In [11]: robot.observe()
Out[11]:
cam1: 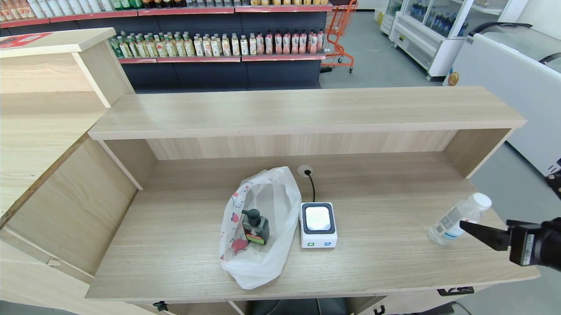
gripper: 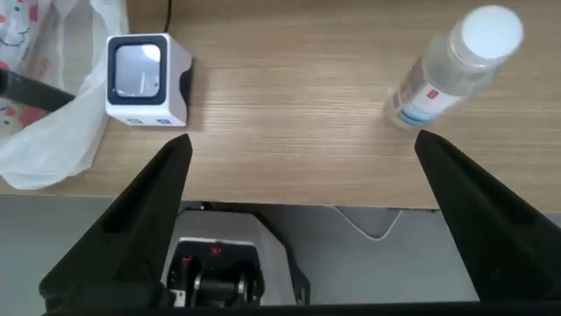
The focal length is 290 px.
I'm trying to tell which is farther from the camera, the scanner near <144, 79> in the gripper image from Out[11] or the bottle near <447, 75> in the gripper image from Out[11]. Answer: the scanner
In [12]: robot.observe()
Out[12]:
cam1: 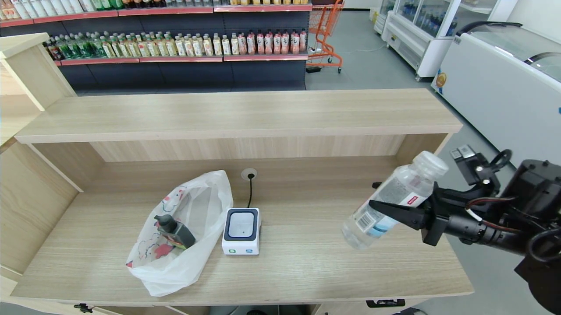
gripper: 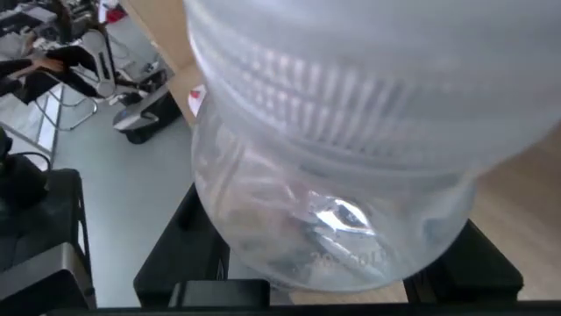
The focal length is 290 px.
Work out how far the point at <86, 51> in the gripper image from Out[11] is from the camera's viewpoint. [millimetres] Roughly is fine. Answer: 448 millimeters
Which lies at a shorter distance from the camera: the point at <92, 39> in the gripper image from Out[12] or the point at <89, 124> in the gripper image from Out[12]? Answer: the point at <92, 39> in the gripper image from Out[12]
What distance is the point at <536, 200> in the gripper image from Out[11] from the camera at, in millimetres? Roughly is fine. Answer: 354 millimeters
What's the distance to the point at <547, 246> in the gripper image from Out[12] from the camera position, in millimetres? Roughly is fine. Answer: 301 millimeters
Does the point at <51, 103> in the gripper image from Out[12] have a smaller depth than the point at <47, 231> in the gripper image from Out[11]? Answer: no
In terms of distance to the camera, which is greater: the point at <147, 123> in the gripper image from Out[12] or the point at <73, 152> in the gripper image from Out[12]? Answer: the point at <73, 152> in the gripper image from Out[12]
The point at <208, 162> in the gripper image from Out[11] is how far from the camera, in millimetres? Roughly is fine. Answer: 405 millimeters
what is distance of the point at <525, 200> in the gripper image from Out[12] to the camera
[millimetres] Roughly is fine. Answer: 334 millimeters
